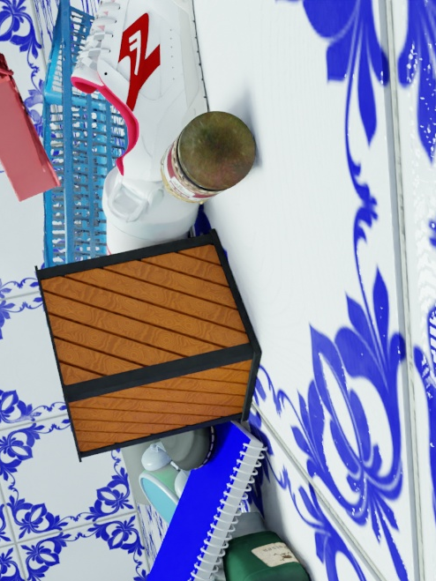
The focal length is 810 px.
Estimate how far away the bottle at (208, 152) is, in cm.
62.2
